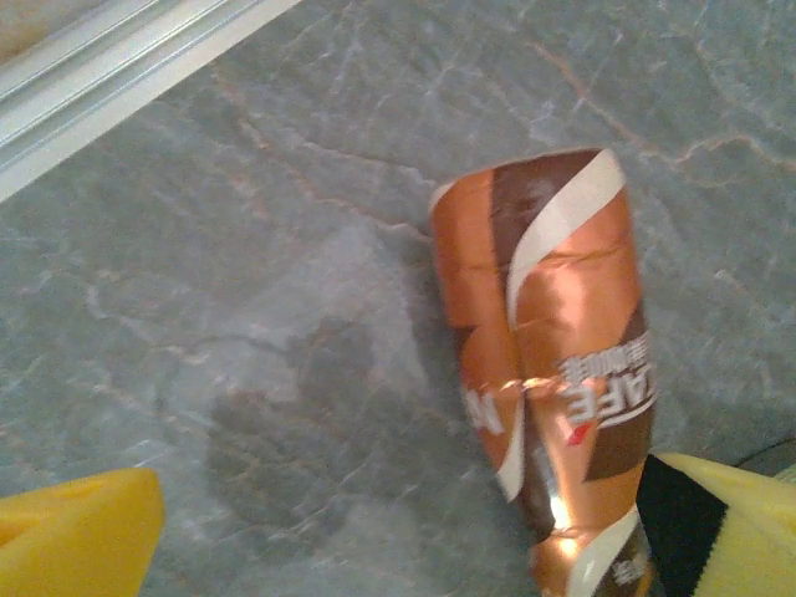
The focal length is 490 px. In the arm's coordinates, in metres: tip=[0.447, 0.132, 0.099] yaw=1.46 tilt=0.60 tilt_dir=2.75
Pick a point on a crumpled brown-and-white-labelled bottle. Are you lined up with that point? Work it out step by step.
Crumpled brown-and-white-labelled bottle: pixel (547, 348)
Where the gripper would land if lowered vertically: (357, 423)
Gap right in the image ≈ 0.045 m
Gap up in the image ≈ 0.025 m
Image right, in the arm's axes = (cos(yaw), sin(yaw)) = (cos(1.46), sin(1.46)) = (0.111, 0.994)
Image up, in the arm's axes = (-sin(yaw), cos(yaw)) = (-0.994, 0.111)
Move = gap right × image right + gap up × image up = 0.045 × (0.111, 0.994) + 0.025 × (-0.994, 0.111) = (-0.020, 0.048) m
Target = tip + move = (0.447, 0.132) + (-0.020, 0.048) = (0.427, 0.180) m
Length of the move = √((-0.020)² + 0.048²) = 0.052 m
Lined up (within 0.02 m)? 0.052 ≥ 0.02, so no
